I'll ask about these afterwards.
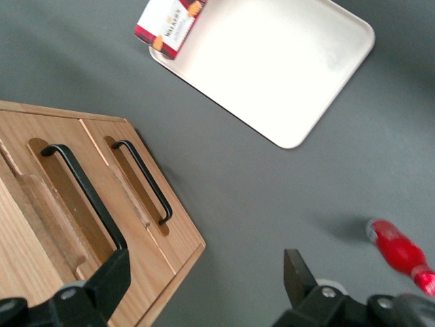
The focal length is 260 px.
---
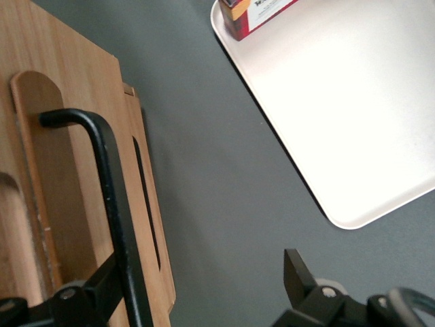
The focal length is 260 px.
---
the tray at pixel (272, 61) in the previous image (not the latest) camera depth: 514 mm
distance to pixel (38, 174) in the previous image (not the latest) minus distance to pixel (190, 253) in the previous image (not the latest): -190 mm
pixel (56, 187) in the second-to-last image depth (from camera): 318 mm
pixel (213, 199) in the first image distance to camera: 577 mm
